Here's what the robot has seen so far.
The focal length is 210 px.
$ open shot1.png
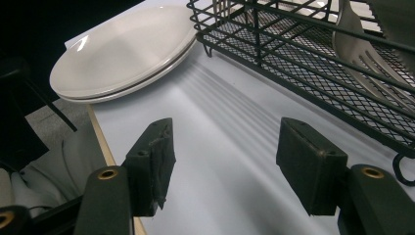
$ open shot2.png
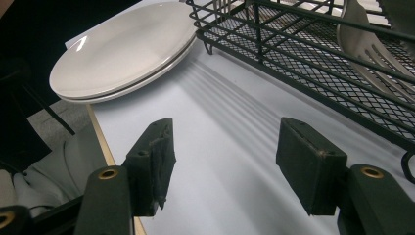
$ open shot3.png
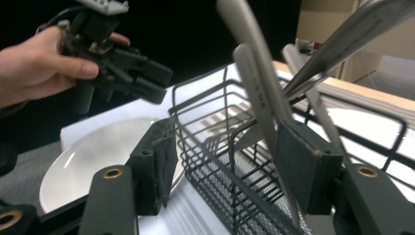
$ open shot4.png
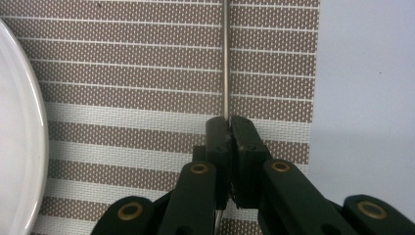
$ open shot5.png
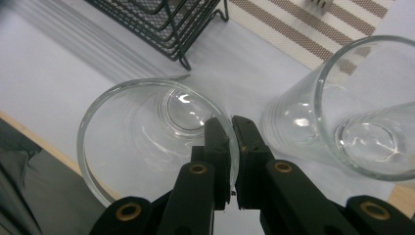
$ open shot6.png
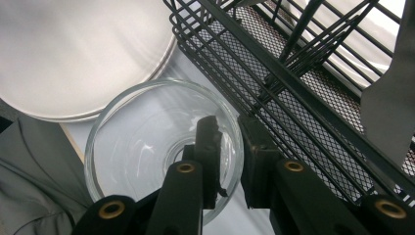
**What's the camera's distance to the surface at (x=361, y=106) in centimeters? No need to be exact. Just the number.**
10

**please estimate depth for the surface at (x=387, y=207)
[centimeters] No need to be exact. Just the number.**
6

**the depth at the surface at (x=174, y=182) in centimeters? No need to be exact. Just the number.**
6

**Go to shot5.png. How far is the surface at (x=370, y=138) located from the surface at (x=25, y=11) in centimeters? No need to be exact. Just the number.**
35

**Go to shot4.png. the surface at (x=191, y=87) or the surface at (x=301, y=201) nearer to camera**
surface at (x=301, y=201)

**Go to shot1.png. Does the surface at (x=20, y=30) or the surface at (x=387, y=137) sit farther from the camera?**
surface at (x=20, y=30)

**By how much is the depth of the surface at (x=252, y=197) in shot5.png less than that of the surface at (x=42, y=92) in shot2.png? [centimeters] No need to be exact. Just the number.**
106

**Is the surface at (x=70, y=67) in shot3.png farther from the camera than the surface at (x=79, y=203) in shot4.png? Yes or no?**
yes

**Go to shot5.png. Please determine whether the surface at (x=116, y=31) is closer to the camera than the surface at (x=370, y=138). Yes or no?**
no

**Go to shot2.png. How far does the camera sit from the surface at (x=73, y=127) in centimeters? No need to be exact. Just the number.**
128

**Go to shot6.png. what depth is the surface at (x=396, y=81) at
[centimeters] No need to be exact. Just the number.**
8

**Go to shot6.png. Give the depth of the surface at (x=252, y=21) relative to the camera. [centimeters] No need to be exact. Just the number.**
22

